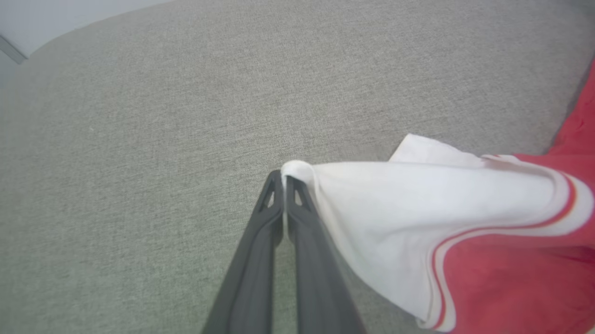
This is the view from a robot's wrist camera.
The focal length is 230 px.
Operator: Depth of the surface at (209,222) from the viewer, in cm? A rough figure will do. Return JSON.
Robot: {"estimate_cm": 14}
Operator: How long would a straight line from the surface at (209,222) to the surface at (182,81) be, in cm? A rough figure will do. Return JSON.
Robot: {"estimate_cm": 13}
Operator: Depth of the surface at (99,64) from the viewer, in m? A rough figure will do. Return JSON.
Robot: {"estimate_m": 0.23}
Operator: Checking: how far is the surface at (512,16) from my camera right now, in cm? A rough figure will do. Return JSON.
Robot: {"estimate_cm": 21}
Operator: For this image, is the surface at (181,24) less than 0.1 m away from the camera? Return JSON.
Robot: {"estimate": false}
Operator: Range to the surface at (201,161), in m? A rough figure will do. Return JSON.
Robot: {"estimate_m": 0.16}
